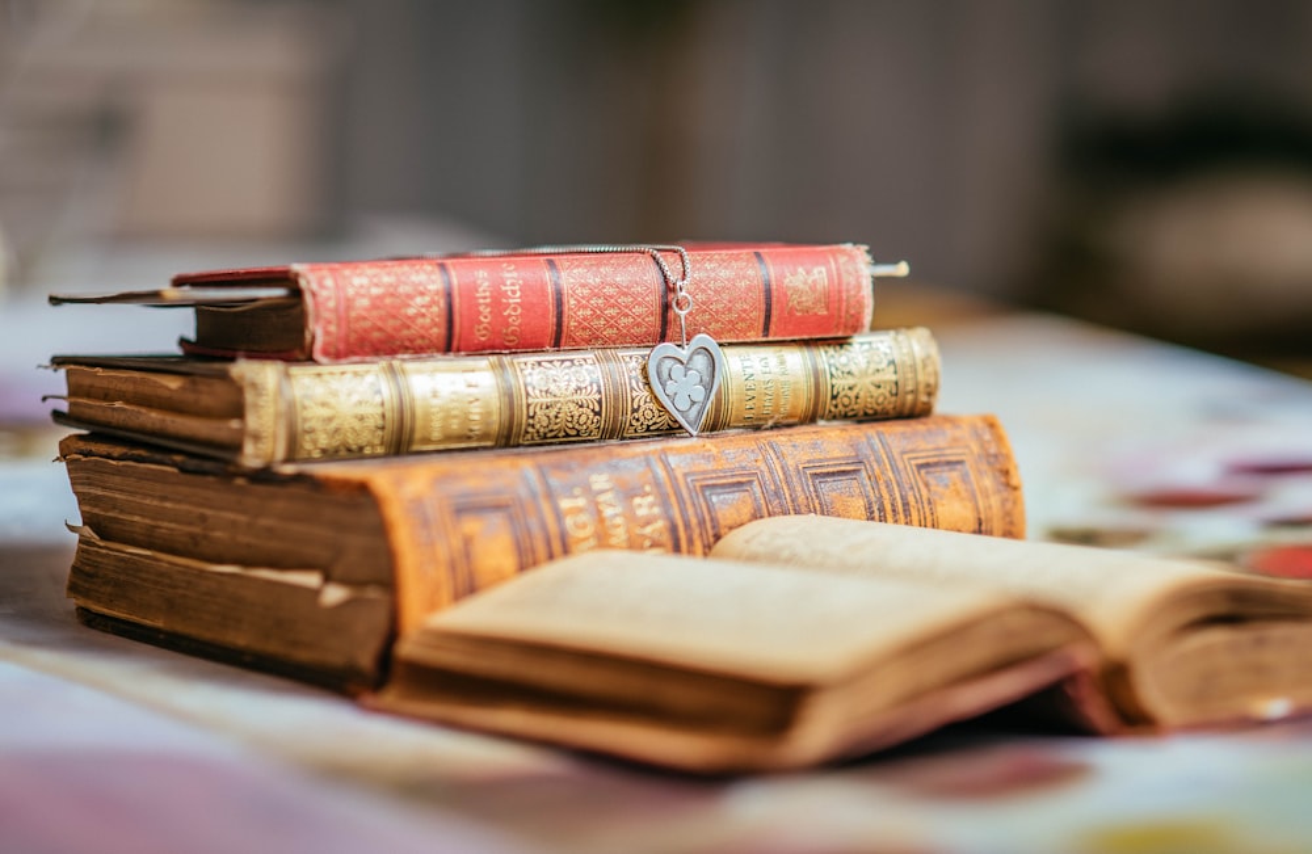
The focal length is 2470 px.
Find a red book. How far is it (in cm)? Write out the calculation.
Position in the image: (525, 303)
Opposite edges: (112, 297), (866, 290)
Apparent size = sqrt((866 - 112)^2 + (297 - 290)^2) = 754 px
Physical size: about 17.8 cm
Depth = focal length * physical size / apparent size = 2470 * 17.8 / 754 = 58.3 cm
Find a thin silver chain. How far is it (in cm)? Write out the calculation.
Position in the image: (605, 248)
Opposite edges: (434, 256), (686, 282)
Apparent size = sqrt((686 - 434)^2 + (282 - 256)^2) = 253 px
Physical size: about 6.2 cm
Depth = focal length * physical size / apparent size = 2470 * 6.2 / 253 = 60.5 cm
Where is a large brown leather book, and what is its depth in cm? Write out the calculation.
Position in the image: (474, 526)
Opposite edges: (74, 572), (1012, 461)
Apparent size = sqrt((1012 - 74)^2 + (572 - 461)^2) = 945 px
Physical size: about 21.6 cm
Depth = focal length * physical size / apparent size = 2470 * 21.6 / 945 = 56.5 cm
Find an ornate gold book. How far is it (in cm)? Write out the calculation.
Position in the image: (479, 400)
Opposite edges: (59, 413), (938, 381)
Apparent size = sqrt((938 - 59)^2 + (413 - 381)^2) = 880 px
Physical size: about 20.4 cm
Depth = focal length * physical size / apparent size = 2470 * 20.4 / 880 = 57.3 cm
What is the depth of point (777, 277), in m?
0.62
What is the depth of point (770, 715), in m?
0.47
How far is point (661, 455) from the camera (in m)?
0.58
